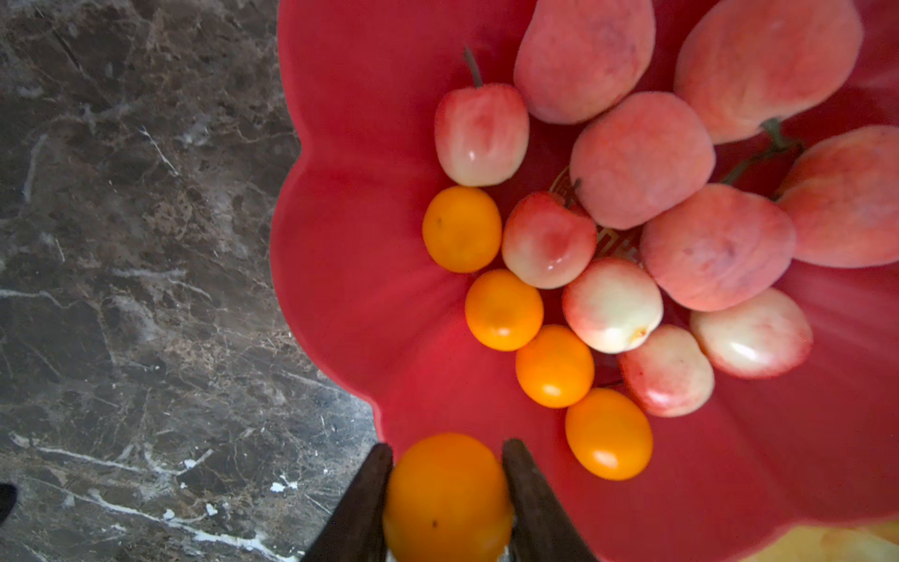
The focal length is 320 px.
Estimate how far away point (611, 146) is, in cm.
10.2
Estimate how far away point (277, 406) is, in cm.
19.5
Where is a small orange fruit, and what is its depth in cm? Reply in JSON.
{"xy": [504, 305], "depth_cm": 12.9}
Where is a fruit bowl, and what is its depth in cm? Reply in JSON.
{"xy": [784, 453], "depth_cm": 12.4}
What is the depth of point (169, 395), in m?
0.20
